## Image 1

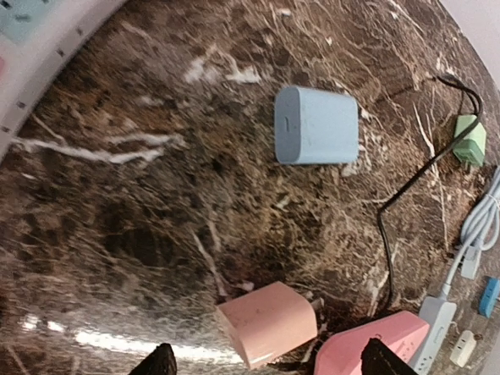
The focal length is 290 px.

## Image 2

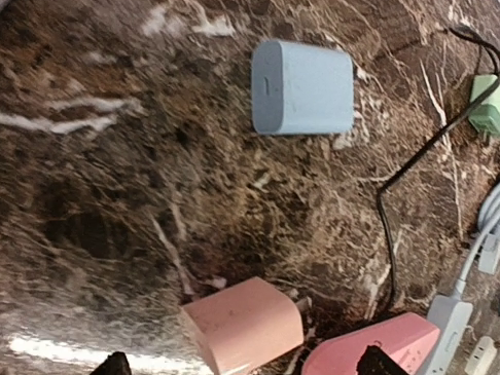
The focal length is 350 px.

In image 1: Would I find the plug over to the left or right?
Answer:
right
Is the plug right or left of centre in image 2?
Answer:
right
